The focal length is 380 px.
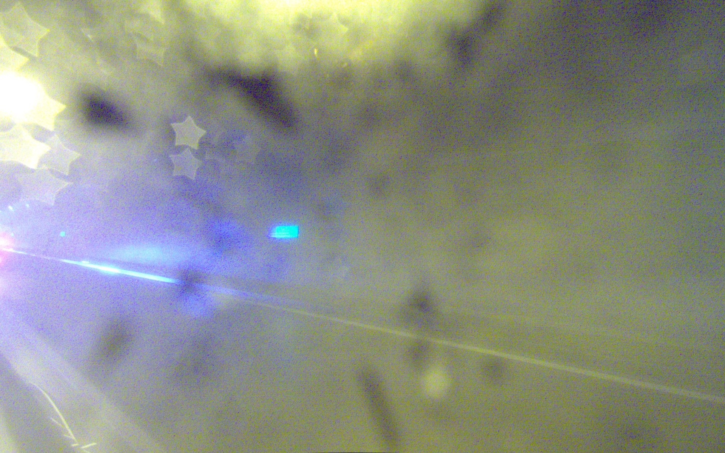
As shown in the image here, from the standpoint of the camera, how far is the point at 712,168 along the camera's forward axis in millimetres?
4481

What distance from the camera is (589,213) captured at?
5313 millimetres

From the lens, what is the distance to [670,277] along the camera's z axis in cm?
466

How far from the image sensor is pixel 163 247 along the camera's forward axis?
582 inches

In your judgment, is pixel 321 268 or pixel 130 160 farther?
pixel 130 160

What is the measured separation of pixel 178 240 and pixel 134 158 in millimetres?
4341

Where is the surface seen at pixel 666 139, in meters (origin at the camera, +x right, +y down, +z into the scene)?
(3.88, -1.04, 4.73)

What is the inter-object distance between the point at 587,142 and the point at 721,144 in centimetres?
138

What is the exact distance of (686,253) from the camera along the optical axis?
459cm

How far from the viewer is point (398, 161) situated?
24.5 ft

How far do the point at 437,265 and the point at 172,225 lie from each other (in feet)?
37.7

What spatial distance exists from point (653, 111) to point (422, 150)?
340cm

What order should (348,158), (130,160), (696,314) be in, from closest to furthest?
1. (696,314)
2. (348,158)
3. (130,160)

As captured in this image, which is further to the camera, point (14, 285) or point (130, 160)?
point (130, 160)

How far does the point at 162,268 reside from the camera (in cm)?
1439

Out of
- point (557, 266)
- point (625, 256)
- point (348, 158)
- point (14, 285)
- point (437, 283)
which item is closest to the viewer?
point (625, 256)

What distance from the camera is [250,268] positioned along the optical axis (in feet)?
34.9

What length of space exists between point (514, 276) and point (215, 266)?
9.31 metres

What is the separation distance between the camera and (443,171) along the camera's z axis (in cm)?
682

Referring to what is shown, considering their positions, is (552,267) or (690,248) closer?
(690,248)

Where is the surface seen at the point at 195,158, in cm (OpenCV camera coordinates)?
(-538, -217, 1254)

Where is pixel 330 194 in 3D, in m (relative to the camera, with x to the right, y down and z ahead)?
(-0.62, -0.70, 8.79)

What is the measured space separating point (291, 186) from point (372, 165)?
2.71m
